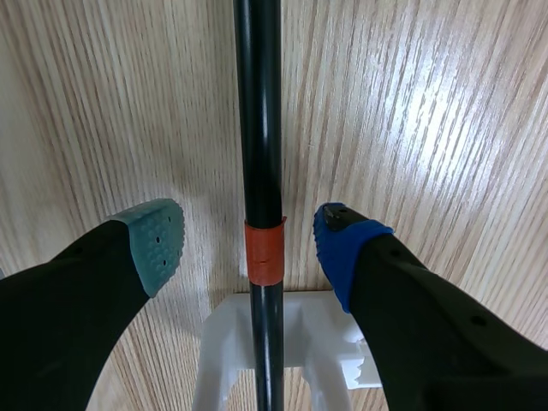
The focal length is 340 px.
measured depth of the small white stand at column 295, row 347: 14.2 centimetres.
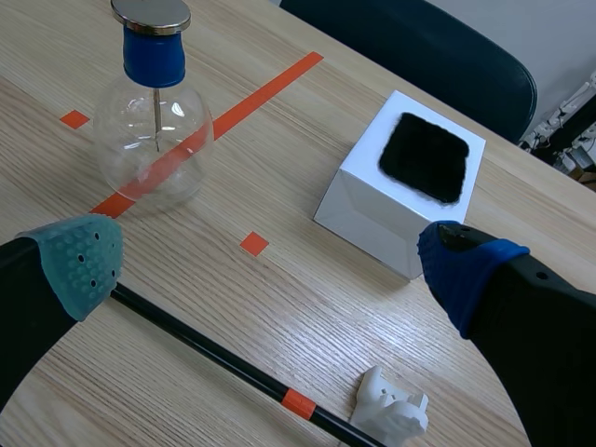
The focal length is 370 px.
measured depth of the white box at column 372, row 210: 31.6 centimetres.
